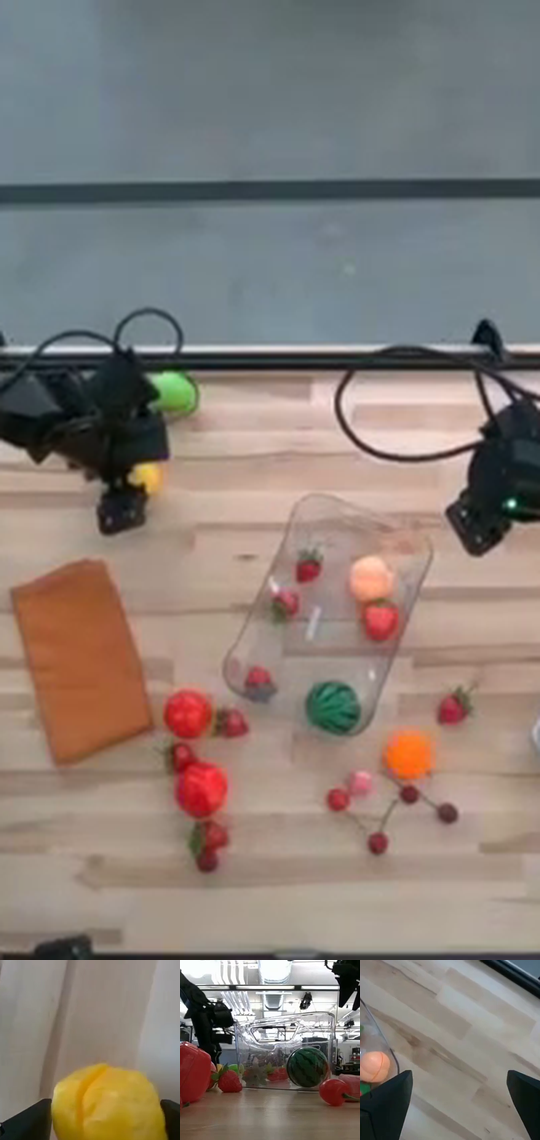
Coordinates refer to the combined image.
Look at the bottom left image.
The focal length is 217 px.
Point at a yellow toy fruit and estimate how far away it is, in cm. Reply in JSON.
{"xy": [109, 1125], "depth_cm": 8.5}
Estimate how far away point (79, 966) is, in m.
0.124
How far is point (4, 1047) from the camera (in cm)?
12.9
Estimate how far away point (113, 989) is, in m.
0.123
